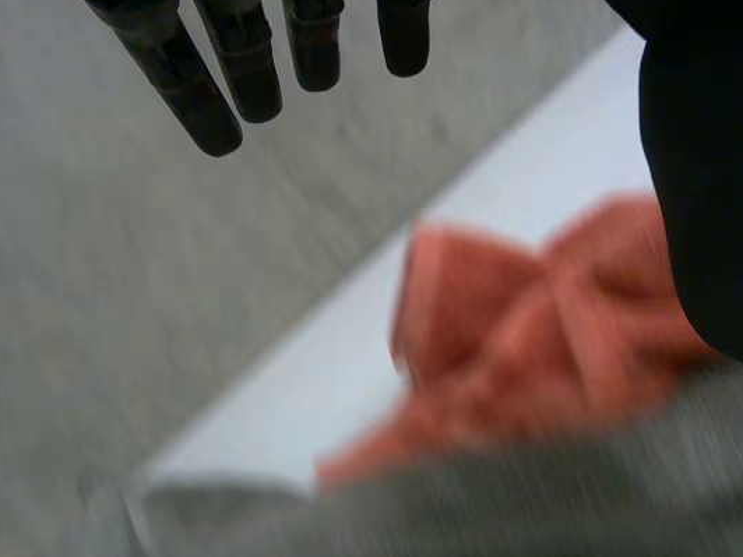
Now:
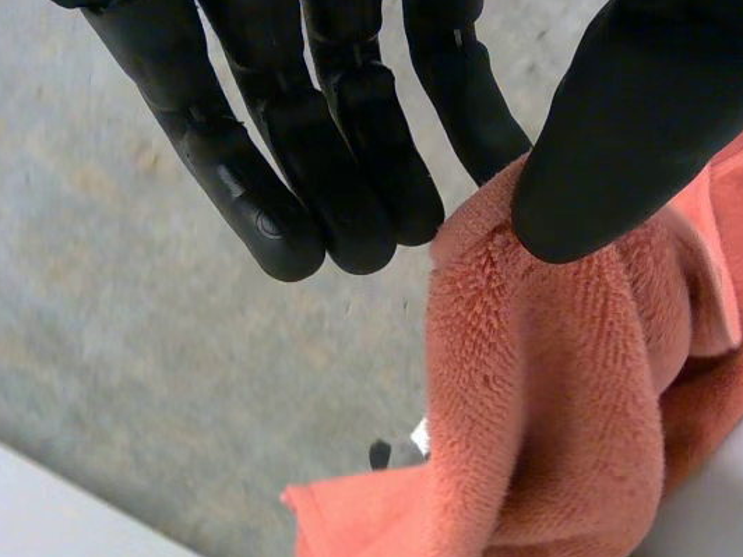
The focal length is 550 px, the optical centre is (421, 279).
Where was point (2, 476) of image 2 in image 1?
out of view
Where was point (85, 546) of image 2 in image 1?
out of view
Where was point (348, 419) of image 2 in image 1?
[78, 445]
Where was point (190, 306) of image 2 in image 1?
out of view
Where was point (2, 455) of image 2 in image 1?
out of view
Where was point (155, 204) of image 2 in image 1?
out of view
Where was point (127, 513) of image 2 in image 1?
out of view
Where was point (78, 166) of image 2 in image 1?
out of view
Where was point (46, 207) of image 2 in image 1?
out of view
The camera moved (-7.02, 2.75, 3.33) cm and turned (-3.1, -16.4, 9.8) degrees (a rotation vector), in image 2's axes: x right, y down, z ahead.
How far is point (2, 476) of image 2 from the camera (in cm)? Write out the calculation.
In image 1: out of view, so can't triangulate
Depth: about 52.3 cm
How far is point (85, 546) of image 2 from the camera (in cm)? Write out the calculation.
In image 1: out of view, so can't triangulate
Depth: about 52.3 cm
